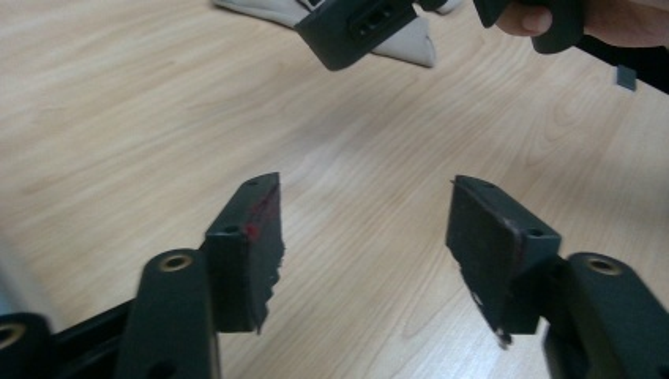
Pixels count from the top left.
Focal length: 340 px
So how far is point [243, 130] from point [245, 335]?
[A] 14.9 cm [B] 9.7 cm

[A] 14.9 cm

What's the spatial distance between point [396, 278] and point [84, 185]?
[A] 5.6 cm [B] 10.8 cm [C] 20.6 cm

[C] 20.6 cm

Is it more than 50 cm from the camera to point [362, 155]?
[A] No [B] Yes

[A] No

What's the distance to point [507, 349] from the camera position?
[A] 58.3 cm [B] 19.5 cm [C] 100.7 cm [D] 33.7 cm

[B] 19.5 cm

distance from camera to point [328, 261]?
[A] 38.2 cm [B] 21.1 cm [C] 69.4 cm

[B] 21.1 cm

